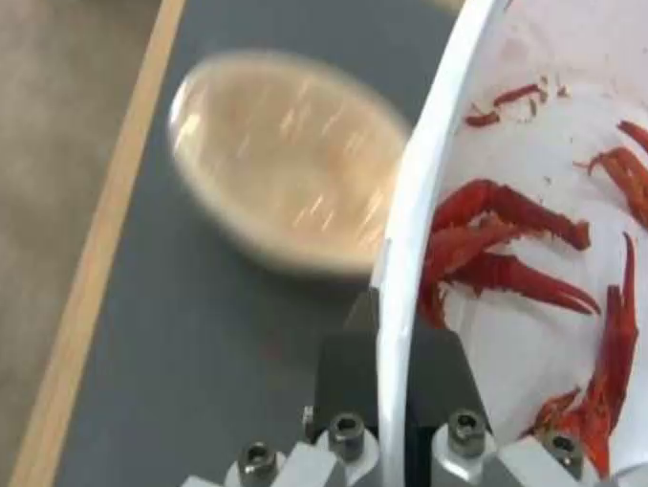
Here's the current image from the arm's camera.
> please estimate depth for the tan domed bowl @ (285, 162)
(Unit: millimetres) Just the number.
415
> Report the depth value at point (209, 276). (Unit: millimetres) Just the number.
372
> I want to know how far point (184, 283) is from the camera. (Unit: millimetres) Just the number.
363
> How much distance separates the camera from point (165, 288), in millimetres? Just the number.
356
